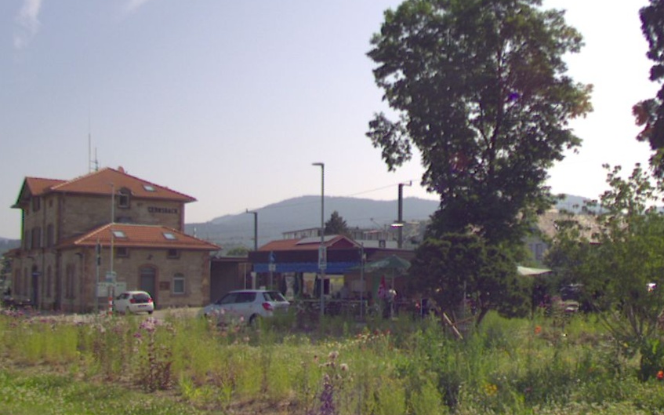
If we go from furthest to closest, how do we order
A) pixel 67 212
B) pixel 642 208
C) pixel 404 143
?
pixel 67 212
pixel 404 143
pixel 642 208

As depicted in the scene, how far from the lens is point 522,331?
14733 mm

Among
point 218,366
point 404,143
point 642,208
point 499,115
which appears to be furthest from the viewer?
point 404,143

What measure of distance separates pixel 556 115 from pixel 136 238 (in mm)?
33819

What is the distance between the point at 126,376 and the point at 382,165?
31207 millimetres

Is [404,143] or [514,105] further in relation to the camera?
[404,143]

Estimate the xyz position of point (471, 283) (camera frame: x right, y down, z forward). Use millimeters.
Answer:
(2602, 1382, 14371)

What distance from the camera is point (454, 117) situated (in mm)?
35433

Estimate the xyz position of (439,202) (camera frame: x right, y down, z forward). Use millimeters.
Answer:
(4725, -228, 34026)

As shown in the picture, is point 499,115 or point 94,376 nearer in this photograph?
point 94,376

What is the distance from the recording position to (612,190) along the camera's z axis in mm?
10539

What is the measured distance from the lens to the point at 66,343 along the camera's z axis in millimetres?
15021

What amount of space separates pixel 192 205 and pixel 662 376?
56650mm

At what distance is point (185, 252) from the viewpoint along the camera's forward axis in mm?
56515

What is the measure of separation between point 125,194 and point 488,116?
3426 cm

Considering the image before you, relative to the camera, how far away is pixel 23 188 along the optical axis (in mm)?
64688

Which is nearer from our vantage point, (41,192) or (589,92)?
(589,92)

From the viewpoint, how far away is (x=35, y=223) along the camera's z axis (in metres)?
64.1

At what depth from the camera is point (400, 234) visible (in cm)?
6720

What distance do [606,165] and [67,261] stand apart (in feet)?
169

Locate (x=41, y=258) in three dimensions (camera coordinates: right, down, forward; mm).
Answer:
(-22420, 3880, 61885)

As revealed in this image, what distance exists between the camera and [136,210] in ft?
203

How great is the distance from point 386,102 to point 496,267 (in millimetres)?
28381
